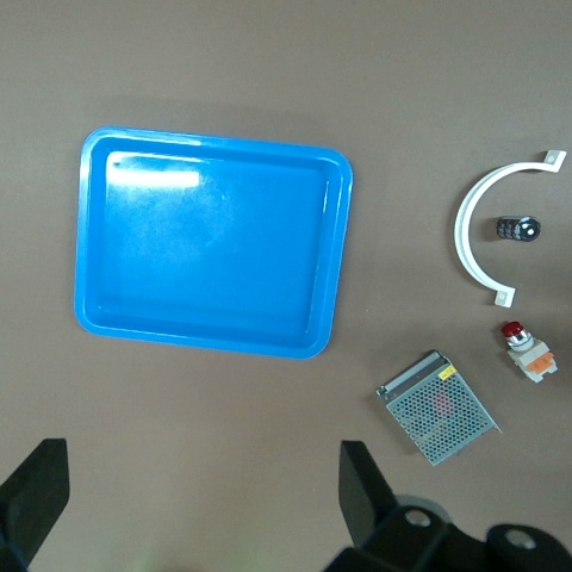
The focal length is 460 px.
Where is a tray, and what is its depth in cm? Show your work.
Pixel: (211, 237)
Opposite edges: (77, 226), (341, 257)
Size in the image = sqrt((341 - 77)^2 + (257 - 226)^2) = 266 px
Physical size: about 33.6 cm
Depth = focal length * physical size / size in the image = 460 * 33.6 / 266 = 58.1 cm
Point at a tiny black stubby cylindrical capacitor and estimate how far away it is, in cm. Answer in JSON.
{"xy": [523, 229], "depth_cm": 53.7}
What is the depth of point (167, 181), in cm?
59.4
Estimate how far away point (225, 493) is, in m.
0.673
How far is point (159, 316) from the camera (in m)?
0.627
